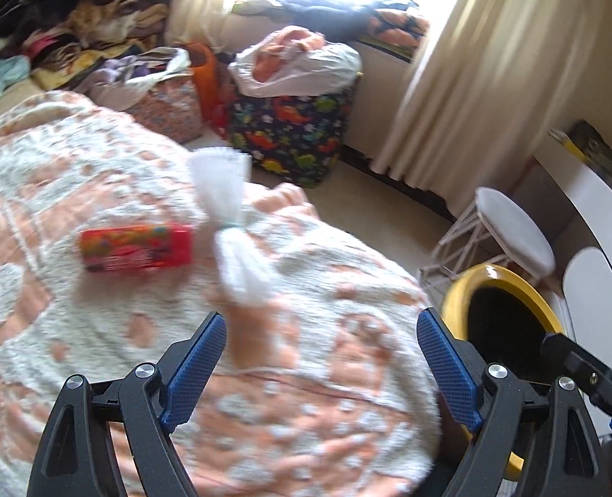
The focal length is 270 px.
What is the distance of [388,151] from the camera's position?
1.118 m

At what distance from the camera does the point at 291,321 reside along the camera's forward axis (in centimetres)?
19.9

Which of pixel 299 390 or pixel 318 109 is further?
pixel 318 109

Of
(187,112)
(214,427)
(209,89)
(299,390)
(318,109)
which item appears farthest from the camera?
(209,89)

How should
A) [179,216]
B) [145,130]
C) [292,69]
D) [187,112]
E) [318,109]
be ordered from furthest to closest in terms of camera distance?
[187,112] > [318,109] > [292,69] > [145,130] > [179,216]

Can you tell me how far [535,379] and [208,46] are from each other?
1.791 m

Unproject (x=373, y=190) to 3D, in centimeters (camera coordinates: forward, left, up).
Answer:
(132.0, -33.7, 29.3)

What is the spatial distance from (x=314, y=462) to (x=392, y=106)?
4.268ft

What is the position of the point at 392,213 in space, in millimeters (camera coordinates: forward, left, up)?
(1244, -405, 167)

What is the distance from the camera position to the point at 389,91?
106.3 centimetres

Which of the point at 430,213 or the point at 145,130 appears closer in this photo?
the point at 145,130

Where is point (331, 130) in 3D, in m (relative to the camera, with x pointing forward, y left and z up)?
(1.007, -0.098, 0.463)

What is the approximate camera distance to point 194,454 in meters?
0.118

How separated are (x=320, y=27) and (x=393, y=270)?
1240mm

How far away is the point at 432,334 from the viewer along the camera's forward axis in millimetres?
94

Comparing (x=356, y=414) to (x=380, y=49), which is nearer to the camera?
(x=356, y=414)

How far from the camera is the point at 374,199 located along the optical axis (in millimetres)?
1268

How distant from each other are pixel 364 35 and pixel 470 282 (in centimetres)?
125.7

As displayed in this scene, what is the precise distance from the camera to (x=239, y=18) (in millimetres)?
1079

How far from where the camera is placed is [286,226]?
0.862 ft

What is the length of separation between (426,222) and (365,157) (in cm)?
45.3

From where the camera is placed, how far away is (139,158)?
0.837 feet

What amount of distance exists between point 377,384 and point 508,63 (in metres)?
1.273
